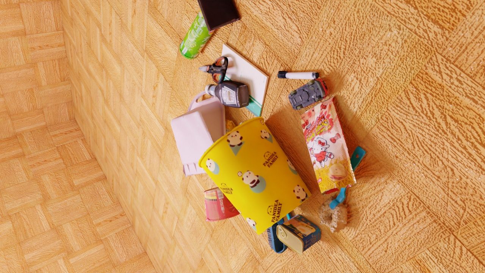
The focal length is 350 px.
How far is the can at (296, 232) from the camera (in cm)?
99.9
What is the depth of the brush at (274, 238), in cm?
110.9
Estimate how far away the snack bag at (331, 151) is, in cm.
81.2
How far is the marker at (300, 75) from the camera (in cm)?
85.7
